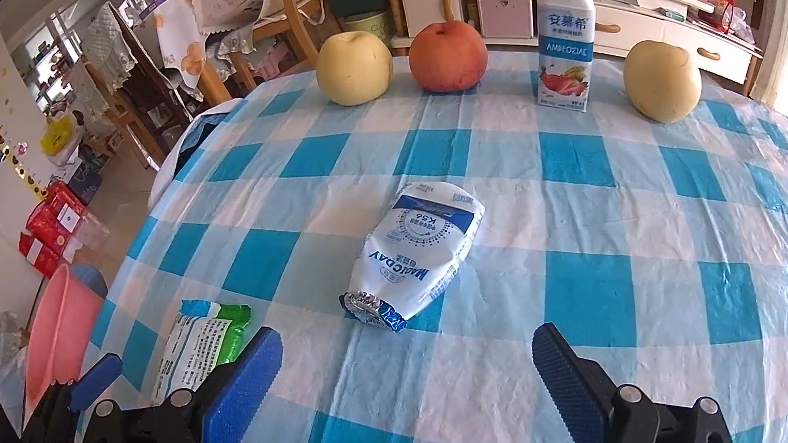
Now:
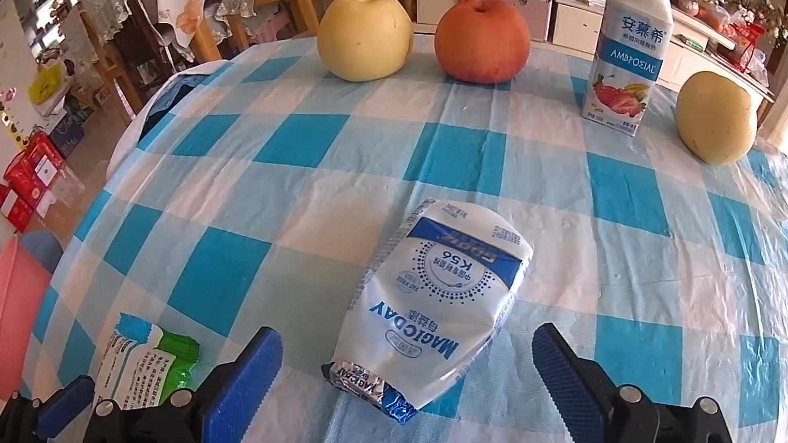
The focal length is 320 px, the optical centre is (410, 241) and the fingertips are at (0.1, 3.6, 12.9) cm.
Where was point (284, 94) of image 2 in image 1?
[296, 123]
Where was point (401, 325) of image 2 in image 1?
[391, 264]
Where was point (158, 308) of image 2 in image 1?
[214, 292]
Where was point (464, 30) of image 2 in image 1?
[430, 52]
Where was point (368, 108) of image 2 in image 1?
[364, 125]
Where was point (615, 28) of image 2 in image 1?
[545, 26]
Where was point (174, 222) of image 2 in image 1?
[220, 230]
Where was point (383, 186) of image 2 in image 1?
[378, 181]
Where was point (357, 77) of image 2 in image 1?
[353, 102]
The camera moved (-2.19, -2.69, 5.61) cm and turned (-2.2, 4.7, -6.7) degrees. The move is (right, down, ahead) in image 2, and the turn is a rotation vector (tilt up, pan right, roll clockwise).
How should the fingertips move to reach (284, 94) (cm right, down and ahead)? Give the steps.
Match in image 1: (296, 123)
Lens distortion: too large to triangulate
Depth by eye ≈ 24.9 cm
Right of the camera ≈ -11.3 cm
Down from the camera ≈ -13.1 cm
Offset = (right, down, depth) − fingertips = (-11.3, -13.1, 24.9) − (0.1, 3.6, 12.9) = (-11.4, -16.7, 12.0) cm
Would the fingertips close on that exact spot? no
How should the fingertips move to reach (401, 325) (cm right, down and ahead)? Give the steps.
Match in image 1: (391, 264)
Lens distortion: small
Without the rotation = (391, 264) rotated by (2.2, -4.7, 6.7) degrees = (363, 248)
Shift in y = 248 − 325 = -77 px
Pixels from centre = 248 − 241 = 7 px
Depth = (focal length × move down − pixels from centre × move ahead) ÷ shift = (320 × (-2.69) − 7 × 5.61) ÷ (-77) = (-860.8 − 39.27) ÷ (-77) = -900.07 ÷ (-77) = 11.7 cm
Right of the camera = (x − centre x) × depth ÷ focal length = (401 − 410) × 11.7 ÷ 320 = -0.3 cm
Down from the camera = (y − centre y) × depth ÷ focal length = (325 − 241) × 11.7 ÷ 320 = 3.1 cm
Offset = (right, down, depth) − fingertips = (-0.3, 3.1, 11.7) − (0.1, 3.6, 12.9) = (-0.4, -0.5, -1.2) cm
Would the fingertips close on that exact spot? yes
